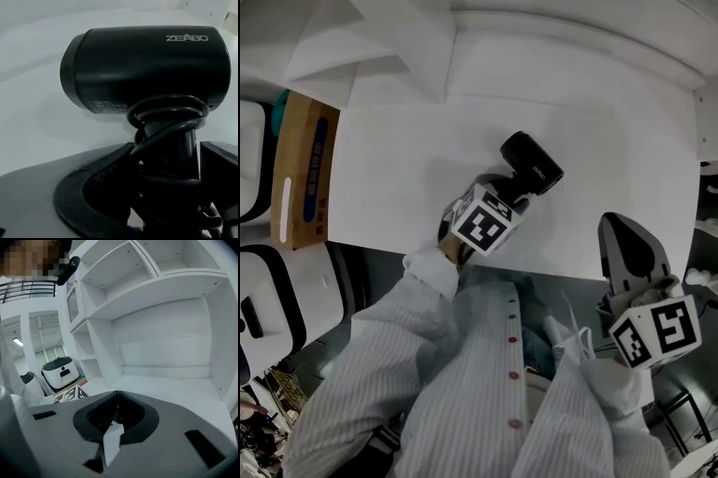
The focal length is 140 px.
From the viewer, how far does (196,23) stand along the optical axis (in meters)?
0.345

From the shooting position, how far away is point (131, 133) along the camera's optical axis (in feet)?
0.527

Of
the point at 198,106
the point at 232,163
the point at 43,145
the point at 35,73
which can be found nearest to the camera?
the point at 232,163

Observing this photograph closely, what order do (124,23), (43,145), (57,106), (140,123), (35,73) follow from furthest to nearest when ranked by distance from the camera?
(124,23)
(35,73)
(57,106)
(43,145)
(140,123)

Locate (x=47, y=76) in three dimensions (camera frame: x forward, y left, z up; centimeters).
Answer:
(20.4, 10.9, 5.6)

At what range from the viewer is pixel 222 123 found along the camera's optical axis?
0.155 meters

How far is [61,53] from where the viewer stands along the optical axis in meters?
0.230

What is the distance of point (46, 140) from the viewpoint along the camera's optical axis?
0.513ft

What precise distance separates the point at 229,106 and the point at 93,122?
191 mm

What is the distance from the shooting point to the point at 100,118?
0.562 feet

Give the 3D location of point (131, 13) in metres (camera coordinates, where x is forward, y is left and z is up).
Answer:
(0.352, -0.021, 0.321)

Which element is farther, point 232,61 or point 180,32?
point 232,61

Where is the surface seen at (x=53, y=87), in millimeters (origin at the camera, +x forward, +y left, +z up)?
(194, 92, 39)

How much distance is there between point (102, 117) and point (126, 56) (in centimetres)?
9.5

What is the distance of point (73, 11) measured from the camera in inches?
12.63

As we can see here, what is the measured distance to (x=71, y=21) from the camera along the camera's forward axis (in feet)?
0.974

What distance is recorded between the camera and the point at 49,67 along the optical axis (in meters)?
0.214

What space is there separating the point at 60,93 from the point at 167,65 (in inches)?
6.03

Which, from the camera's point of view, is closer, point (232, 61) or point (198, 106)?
point (198, 106)

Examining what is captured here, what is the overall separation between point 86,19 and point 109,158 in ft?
1.152

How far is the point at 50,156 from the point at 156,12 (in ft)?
1.639

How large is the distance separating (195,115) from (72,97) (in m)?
0.100

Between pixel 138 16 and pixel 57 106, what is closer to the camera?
pixel 57 106
